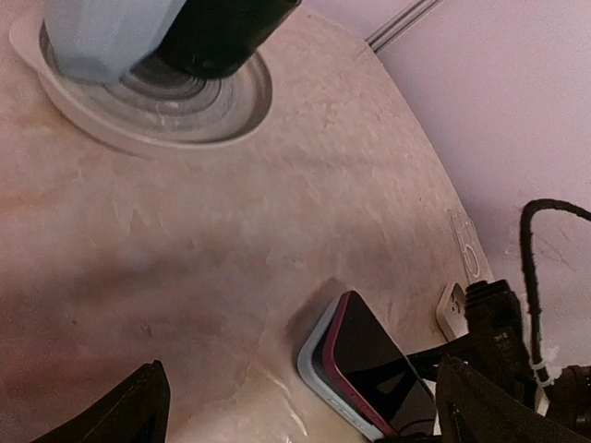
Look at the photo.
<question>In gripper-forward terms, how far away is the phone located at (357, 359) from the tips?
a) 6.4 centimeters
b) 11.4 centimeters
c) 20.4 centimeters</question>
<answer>a</answer>
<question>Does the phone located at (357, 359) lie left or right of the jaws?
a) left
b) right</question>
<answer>b</answer>
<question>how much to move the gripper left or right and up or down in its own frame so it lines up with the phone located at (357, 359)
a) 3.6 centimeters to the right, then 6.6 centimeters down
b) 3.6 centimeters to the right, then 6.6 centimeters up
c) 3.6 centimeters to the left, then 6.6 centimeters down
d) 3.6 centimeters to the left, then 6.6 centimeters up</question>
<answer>a</answer>
